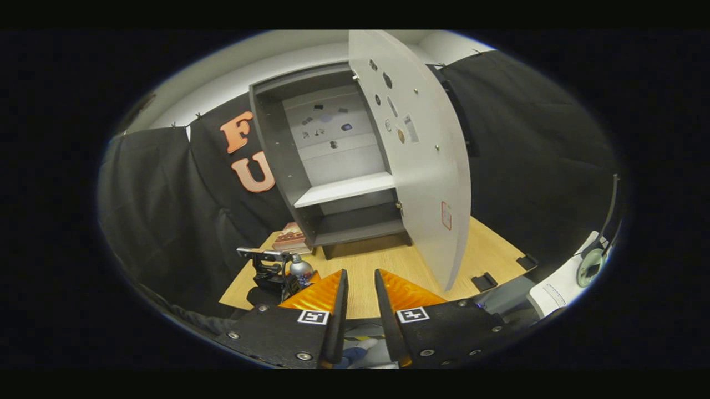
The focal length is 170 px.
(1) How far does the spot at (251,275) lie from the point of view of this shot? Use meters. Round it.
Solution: About 0.70 meters.
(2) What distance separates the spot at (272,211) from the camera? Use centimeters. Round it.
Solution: 112 centimeters or so.
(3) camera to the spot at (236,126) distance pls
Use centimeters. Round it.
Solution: Depth: 72 centimeters.
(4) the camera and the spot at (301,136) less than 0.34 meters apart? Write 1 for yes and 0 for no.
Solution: 0
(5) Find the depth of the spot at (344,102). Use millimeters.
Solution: Roughly 705 millimeters.
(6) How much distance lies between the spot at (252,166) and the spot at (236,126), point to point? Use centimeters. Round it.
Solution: I get 38 centimeters.
